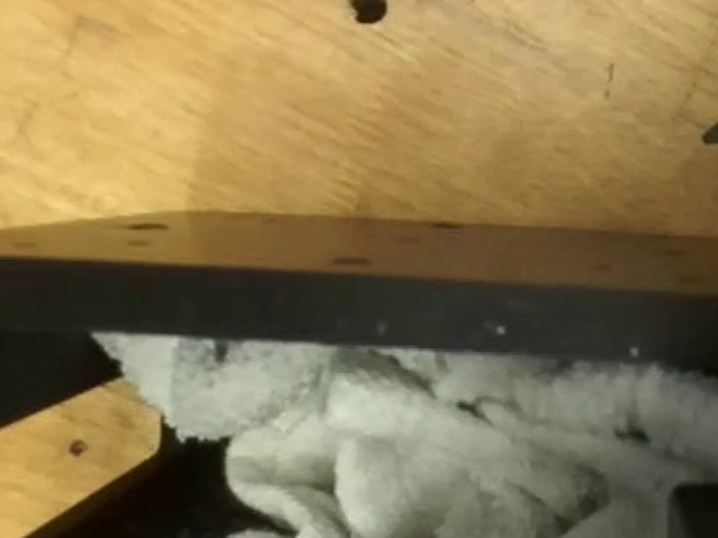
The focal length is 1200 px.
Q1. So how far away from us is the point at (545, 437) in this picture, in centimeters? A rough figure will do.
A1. approximately 18 cm

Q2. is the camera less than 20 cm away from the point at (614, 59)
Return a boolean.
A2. false

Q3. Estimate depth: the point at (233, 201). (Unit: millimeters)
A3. approximately 310 mm

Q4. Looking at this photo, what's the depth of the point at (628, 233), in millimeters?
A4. approximately 293 mm

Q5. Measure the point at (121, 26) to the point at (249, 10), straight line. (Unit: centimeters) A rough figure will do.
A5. approximately 3 cm

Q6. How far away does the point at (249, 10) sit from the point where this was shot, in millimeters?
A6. approximately 306 mm

